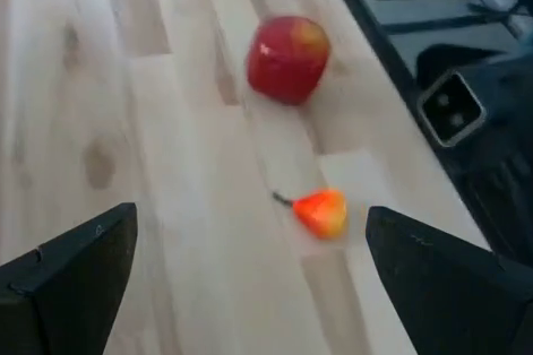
[request] If the photo is cropped starting at the upper edge, would the small fruit near (x=320, y=211) be removed before the apple?
[reply] no
[request] If y increases upward from the bottom of the image, is the y of the apple minus the y of the small fruit near (x=320, y=211) negative or positive?
[reply] positive
